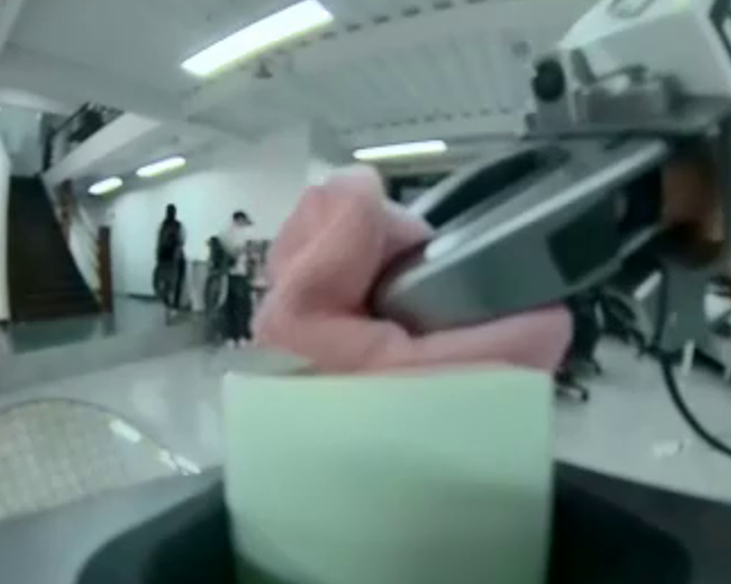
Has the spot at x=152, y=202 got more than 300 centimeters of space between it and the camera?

Yes.

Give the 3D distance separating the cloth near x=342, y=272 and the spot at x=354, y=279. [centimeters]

0.4 centimeters.

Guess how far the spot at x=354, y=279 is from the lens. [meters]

0.094 meters.

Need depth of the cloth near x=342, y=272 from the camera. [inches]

3.6 inches.

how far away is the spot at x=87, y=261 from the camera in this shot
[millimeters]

4635 millimeters.

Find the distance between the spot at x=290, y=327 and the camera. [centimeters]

8.7 centimeters.

